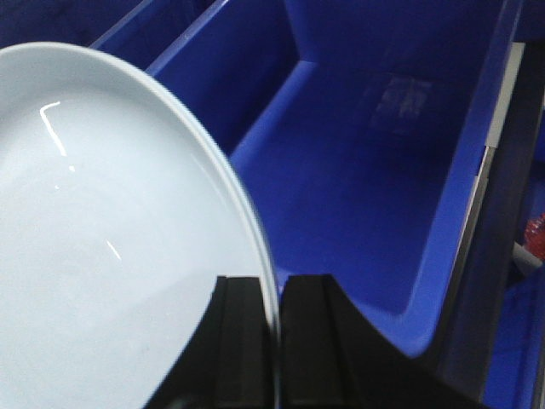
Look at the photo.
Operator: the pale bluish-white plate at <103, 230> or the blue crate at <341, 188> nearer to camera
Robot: The pale bluish-white plate, it seems.
